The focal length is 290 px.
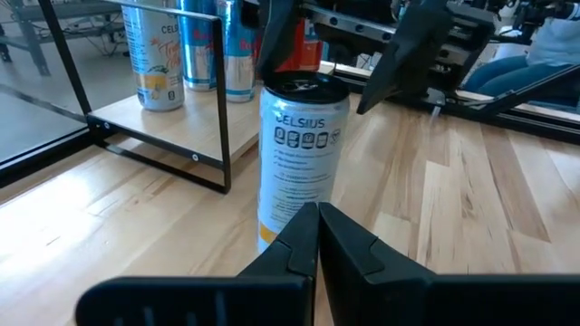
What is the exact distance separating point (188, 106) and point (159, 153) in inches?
2.92

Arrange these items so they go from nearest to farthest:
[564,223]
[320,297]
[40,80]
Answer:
[320,297], [564,223], [40,80]

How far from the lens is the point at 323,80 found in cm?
17.8

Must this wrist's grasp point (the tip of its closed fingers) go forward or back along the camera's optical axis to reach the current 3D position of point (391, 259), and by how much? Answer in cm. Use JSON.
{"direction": "back", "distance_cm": 4.6}

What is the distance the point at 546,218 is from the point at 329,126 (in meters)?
0.332

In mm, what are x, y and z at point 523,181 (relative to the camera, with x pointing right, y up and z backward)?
(316, -22, -397)

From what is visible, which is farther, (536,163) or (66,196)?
(536,163)

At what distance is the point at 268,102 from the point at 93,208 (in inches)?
9.09

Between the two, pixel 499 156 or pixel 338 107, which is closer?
pixel 338 107

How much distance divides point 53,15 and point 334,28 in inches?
11.23

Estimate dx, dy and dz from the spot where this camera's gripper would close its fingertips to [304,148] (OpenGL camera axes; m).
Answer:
(-0.003, 0.029, -0.062)

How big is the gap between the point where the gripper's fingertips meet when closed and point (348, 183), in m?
0.258

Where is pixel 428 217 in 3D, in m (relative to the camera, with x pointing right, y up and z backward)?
(0.149, -0.057, -0.321)

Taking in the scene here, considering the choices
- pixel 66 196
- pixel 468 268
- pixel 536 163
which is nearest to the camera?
pixel 468 268

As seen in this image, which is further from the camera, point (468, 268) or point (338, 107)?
point (468, 268)

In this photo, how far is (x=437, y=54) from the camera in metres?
0.191

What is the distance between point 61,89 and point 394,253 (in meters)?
3.185

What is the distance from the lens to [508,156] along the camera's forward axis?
45.5cm

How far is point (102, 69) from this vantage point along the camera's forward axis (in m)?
2.940

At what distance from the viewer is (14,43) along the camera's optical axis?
275.6cm

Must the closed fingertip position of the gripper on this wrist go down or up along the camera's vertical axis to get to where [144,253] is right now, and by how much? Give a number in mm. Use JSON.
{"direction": "down", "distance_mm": 56}

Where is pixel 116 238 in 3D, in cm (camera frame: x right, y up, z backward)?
(-15.7, -6.5, -26.1)

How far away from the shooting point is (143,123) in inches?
13.58

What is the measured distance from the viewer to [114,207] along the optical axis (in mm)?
291

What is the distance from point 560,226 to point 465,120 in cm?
27.2

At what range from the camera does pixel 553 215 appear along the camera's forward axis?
34.2 cm

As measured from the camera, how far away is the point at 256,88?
1.537ft
